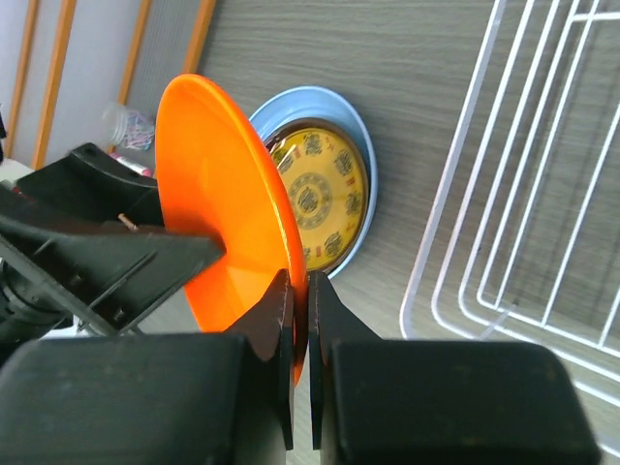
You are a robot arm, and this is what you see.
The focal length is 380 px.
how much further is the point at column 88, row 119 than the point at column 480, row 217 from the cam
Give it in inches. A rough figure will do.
~12 in
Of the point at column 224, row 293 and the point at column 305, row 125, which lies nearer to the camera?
the point at column 224, row 293
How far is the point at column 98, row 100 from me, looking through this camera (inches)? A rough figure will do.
~23 in
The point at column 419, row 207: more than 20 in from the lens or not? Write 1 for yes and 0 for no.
0
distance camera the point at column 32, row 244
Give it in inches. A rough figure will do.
~7 in
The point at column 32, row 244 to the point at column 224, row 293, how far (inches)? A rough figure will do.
~4 in
